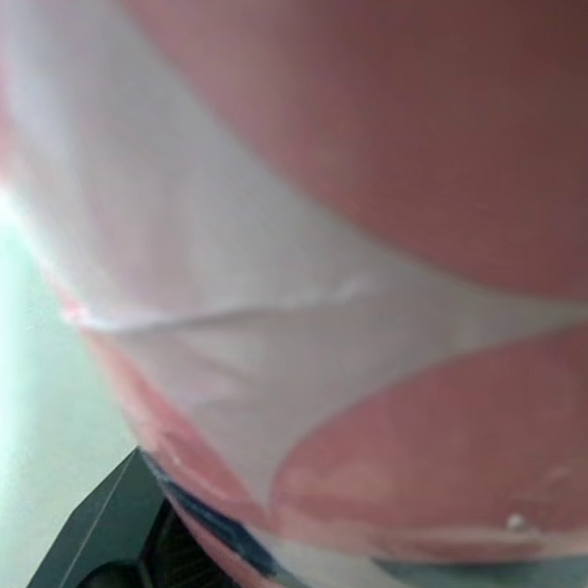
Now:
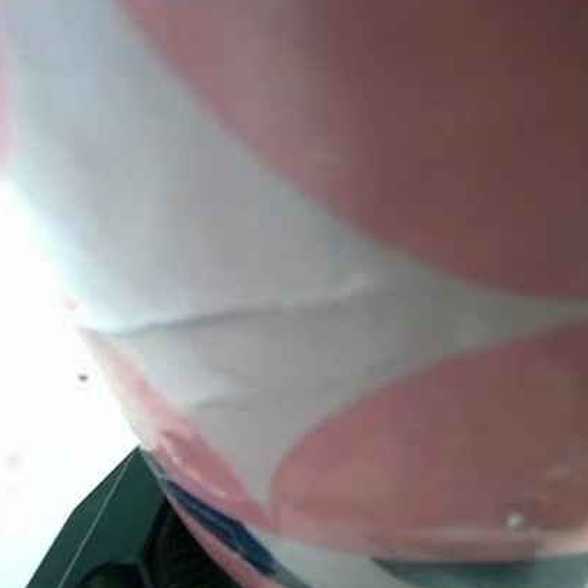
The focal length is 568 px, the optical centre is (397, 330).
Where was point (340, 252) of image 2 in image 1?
moved
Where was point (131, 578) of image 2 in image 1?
on the gripper
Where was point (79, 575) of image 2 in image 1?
on the gripper
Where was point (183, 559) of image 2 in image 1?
on the gripper
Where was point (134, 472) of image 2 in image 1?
on the gripper
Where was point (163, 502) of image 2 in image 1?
on the gripper
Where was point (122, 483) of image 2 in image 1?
on the gripper
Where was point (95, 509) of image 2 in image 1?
on the gripper
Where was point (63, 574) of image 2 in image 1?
on the gripper
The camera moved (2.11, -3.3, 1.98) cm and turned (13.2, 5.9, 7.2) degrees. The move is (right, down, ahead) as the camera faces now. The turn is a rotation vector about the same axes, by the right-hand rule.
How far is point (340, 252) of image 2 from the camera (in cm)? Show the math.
Match in image 1: it moved, so can't triangulate
Depth ≈ 4.3 cm
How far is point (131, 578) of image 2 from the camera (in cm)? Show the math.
Match in image 1: it moves with the camera, so can't triangulate
Depth ≈ 6.0 cm
